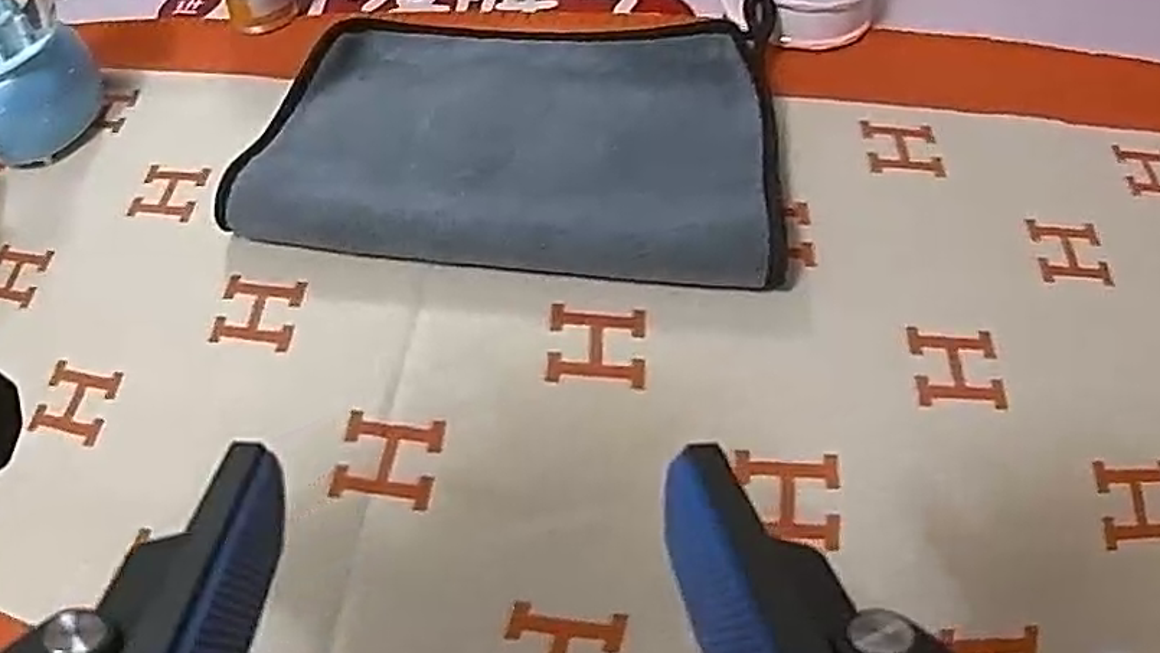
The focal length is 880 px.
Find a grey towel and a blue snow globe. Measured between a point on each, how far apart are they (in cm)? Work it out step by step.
Grey towel: pixel (545, 154), depth ≈ 47.7 cm
Blue snow globe: pixel (25, 77), depth ≈ 51.5 cm
Difference across the image ≈ 33.5 cm
Depth difference = 51.5 − 47.7 = 3.8 cm
Distance = √(difference across the image² + depth difference²) = √(33.5² + 3.8²) = 33.7 cm
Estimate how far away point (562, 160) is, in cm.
47.3
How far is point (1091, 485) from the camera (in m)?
0.31
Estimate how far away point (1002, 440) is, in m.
0.34
